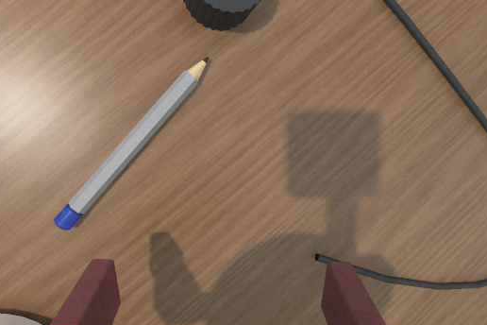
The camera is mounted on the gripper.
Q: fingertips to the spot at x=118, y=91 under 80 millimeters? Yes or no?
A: no
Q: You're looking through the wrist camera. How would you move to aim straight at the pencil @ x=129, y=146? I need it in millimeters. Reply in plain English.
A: 45 millimeters left and 41 millimeters up to line up with the pencil @ x=129, y=146.
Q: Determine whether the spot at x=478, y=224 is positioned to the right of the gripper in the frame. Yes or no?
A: yes
